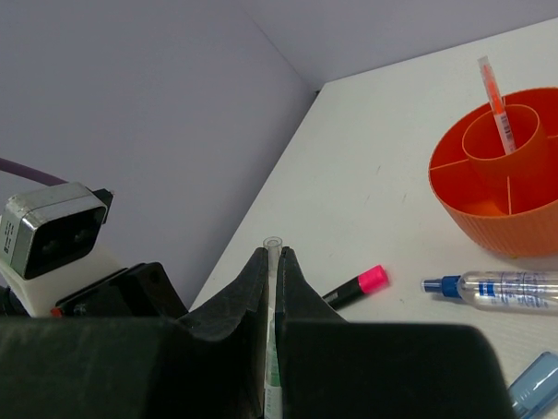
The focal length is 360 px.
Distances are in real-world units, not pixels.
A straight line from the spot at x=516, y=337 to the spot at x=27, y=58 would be 30 inches long.
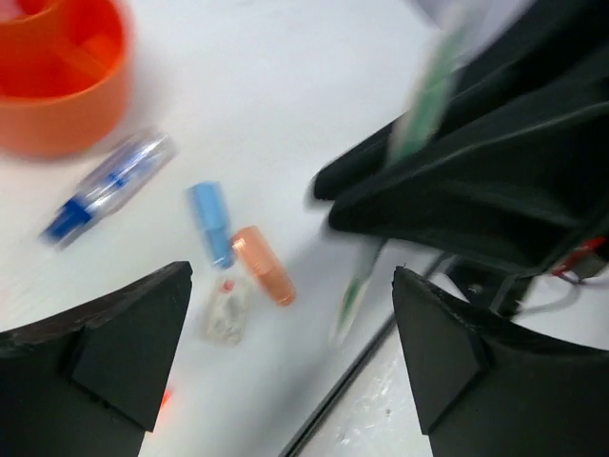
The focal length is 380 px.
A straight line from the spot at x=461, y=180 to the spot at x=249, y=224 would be 11 inches long.
